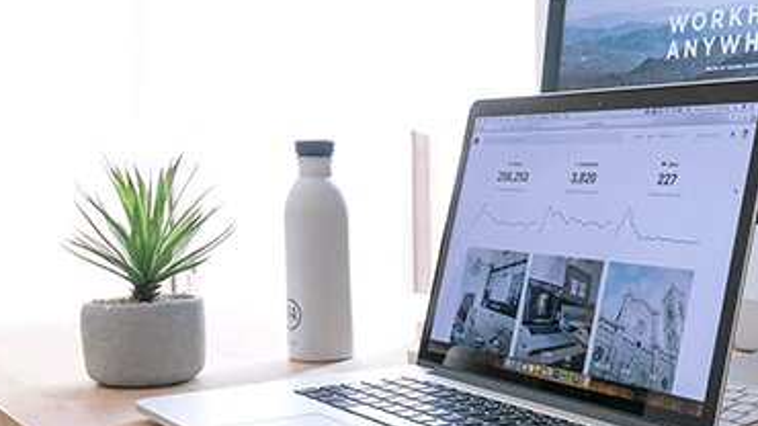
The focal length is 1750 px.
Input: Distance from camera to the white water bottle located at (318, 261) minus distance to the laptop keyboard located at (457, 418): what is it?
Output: 1.0 feet
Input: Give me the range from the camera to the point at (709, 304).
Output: 3.8 feet
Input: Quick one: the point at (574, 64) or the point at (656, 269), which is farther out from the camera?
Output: The point at (574, 64)
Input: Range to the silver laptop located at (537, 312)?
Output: 4.2 feet
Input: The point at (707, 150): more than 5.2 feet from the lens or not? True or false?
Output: False
